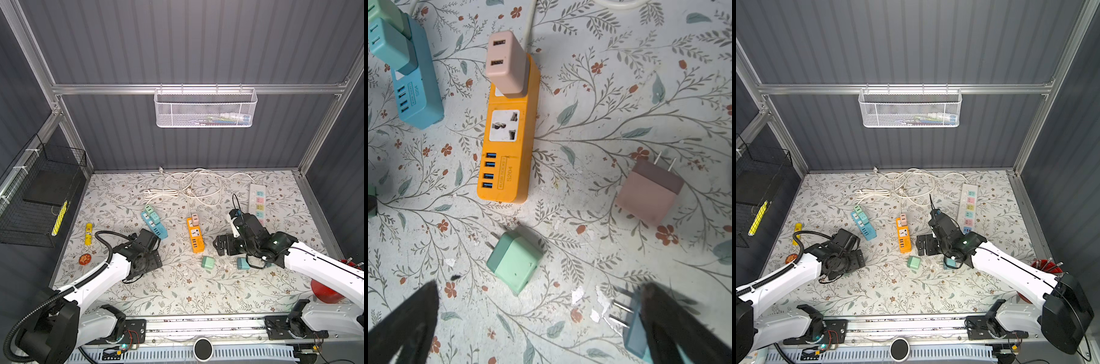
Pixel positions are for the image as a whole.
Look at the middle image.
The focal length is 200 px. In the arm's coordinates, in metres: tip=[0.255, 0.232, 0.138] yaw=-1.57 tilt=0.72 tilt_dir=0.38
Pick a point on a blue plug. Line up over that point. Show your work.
Blue plug: at (633, 333)
Going straight down, the gripper lands at: (575, 252)
Error right in the image ≈ 0.049 m
Error up in the image ≈ -0.055 m
Image right, in the arm's axes = (cos(yaw), sin(yaw)) = (cos(-1.57), sin(-1.57)) = (0.001, -1.000)
Image up, in the arm's axes = (-sin(yaw), cos(yaw)) = (1.000, 0.001)
Move = error right * image right + error up * image up = 0.049 * (0.001, -1.000) + (-0.055) * (1.000, 0.001) = (-0.055, -0.049) m
Goal = tip + move = (0.255, 0.232) + (-0.055, -0.049) = (0.200, 0.183) m
Distance to move = sqrt((-0.055)^2 + (-0.049)^2) = 0.074 m
Lined up before moving (within 0.02 m)? 0.074 >= 0.02, so no
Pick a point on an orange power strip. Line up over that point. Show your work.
Orange power strip: at (508, 141)
Going straight down, the gripper lands at: (575, 252)
Error right in the image ≈ -0.064 m
Error up in the image ≈ 0.109 m
Image right, in the arm's axes = (cos(yaw), sin(yaw)) = (cos(-1.57), sin(-1.57)) = (0.001, -1.000)
Image up, in the arm's axes = (-sin(yaw), cos(yaw)) = (1.000, 0.001)
Move = error right * image right + error up * image up = -0.064 * (0.001, -1.000) + 0.109 * (1.000, 0.001) = (0.109, 0.064) m
Goal = tip + move = (0.255, 0.232) + (0.109, 0.064) = (0.364, 0.296) m
Distance to move = sqrt(0.109^2 + 0.064^2) = 0.126 m
Lined up before moving (within 0.02 m)? 0.126 >= 0.02, so no
